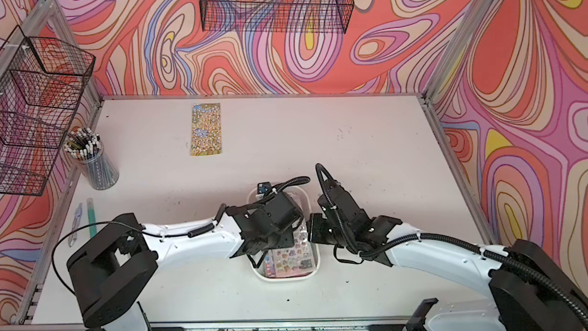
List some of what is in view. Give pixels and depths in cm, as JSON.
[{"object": "mesh pen cup", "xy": [105, 175], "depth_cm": 96.6}]
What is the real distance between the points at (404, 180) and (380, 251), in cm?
46.4
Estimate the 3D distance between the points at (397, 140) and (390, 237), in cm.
57.8
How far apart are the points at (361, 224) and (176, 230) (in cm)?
36.5
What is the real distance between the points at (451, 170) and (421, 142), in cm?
11.9
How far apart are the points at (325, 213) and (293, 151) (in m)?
0.400
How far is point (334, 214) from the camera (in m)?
0.670
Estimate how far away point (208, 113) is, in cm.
117.7
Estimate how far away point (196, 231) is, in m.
0.532
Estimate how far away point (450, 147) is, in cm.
115.0
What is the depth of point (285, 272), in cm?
80.3
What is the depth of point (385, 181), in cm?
100.9
